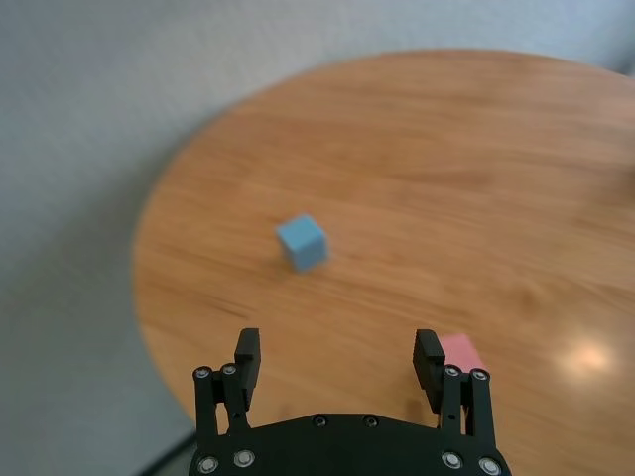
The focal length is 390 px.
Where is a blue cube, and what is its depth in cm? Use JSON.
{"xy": [301, 242], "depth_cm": 30.7}
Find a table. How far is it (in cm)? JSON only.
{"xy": [476, 178], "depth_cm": 37.6}
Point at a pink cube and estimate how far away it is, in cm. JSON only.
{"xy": [457, 354], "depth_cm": 22.9}
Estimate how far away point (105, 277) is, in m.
0.569
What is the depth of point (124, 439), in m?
0.801
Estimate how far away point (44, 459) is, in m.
0.691
